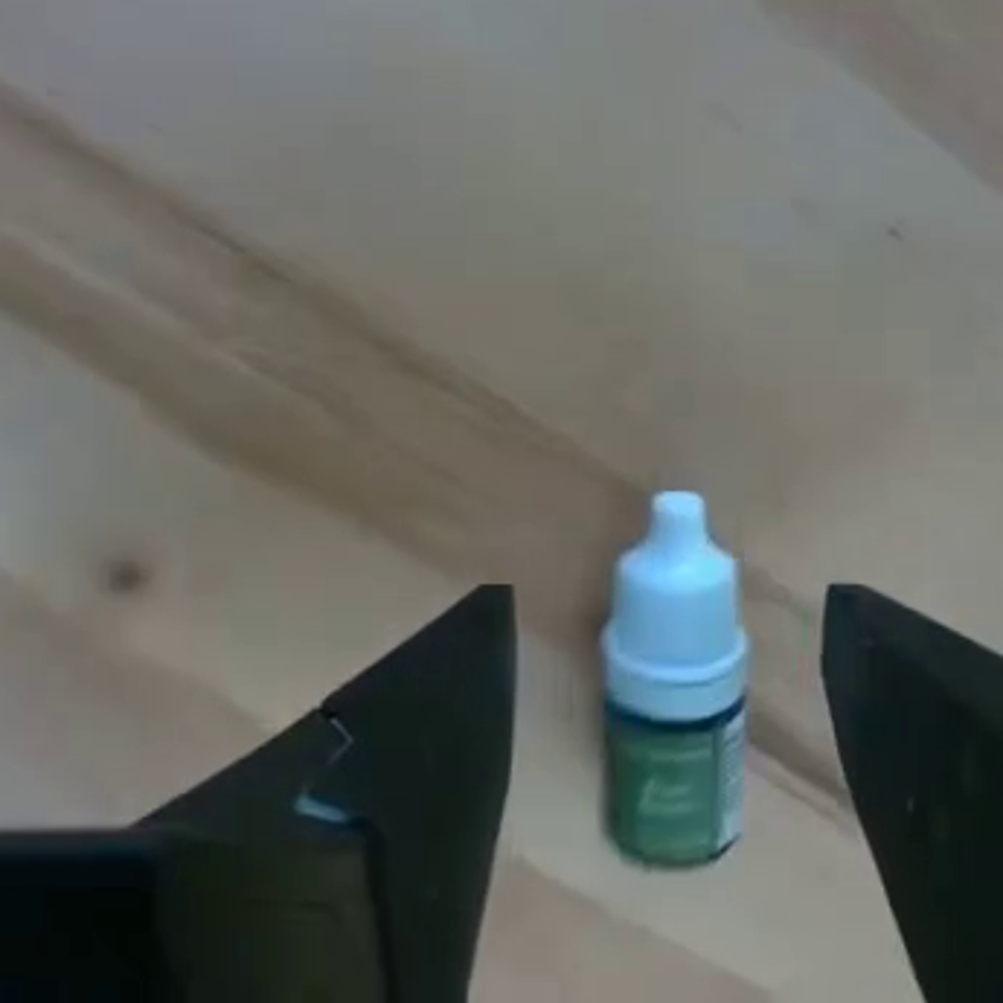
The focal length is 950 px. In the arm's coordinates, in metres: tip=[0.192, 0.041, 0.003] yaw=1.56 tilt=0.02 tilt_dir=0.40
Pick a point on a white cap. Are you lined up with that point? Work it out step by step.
White cap: pixel (673, 696)
Where the gripper would land: (683, 591)
Gap right in the image ≈ -0.002 m
Gap up in the image ≈ -0.014 m
Image right, in the arm's axes = (cos(yaw), sin(yaw)) = (cos(1.56), sin(1.56)) = (0.011, 1.000)
Image up, in the arm's axes = (-sin(yaw), cos(yaw)) = (-1.000, 0.011)
Move = gap right × image right + gap up × image up = -0.002 × (0.011, 1.000) + (-0.014) × (-1.000, 0.011) = (0.014, -0.002) m
Goal = tip + move = (0.192, 0.041) + (0.014, -0.002) = (0.206, 0.039) m
Distance to move = √(0.014² + (-0.002)²) = 0.014 m
Lined up (within 0.02 m)? 0.014 < 0.02, so yes
